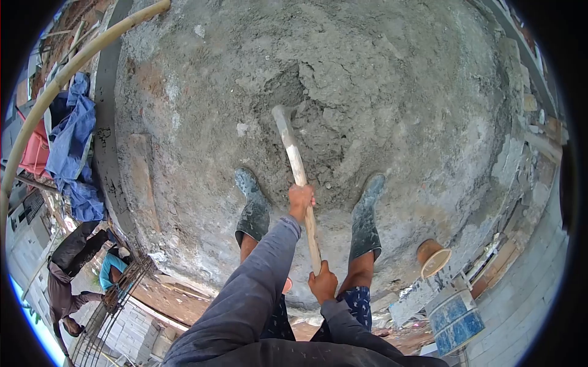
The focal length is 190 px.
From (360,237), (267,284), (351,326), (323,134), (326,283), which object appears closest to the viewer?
(267,284)

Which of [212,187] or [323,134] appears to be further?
[212,187]

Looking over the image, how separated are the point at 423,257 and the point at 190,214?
1.51 m

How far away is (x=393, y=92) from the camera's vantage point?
0.60m

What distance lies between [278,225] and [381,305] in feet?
5.40

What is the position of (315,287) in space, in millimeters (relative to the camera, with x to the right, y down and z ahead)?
(85, 306, 525)

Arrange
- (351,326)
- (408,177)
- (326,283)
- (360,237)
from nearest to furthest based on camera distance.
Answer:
(351,326), (326,283), (360,237), (408,177)

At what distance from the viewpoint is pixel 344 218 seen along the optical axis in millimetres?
1026

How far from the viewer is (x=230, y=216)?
44.00 inches

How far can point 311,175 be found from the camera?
0.84 m

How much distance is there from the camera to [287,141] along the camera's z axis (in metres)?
0.63

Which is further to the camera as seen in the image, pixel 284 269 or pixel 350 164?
pixel 350 164

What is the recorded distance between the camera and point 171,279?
62.38 inches

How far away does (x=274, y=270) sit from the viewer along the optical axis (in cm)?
37.6

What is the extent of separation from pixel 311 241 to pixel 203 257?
1.16 metres

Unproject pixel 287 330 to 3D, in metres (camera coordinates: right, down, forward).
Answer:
(-0.001, 0.444, 0.467)

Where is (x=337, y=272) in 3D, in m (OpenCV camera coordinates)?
(0.367, 0.614, 1.258)

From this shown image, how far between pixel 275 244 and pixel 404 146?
79.2 centimetres

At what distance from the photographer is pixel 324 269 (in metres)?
0.55

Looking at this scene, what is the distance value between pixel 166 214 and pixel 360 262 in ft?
4.22

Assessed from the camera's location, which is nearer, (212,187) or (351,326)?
(351,326)

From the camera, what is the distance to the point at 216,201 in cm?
106.4

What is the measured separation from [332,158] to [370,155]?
0.19 meters
